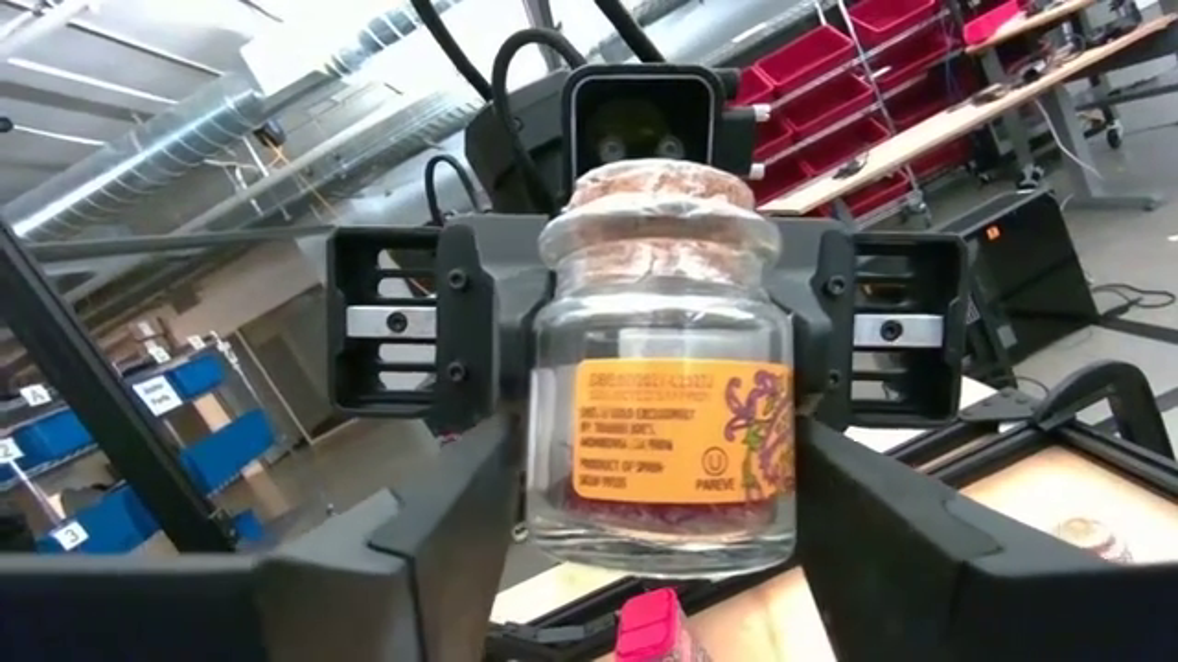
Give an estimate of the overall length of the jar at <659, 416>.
62 mm
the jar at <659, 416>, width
38 mm
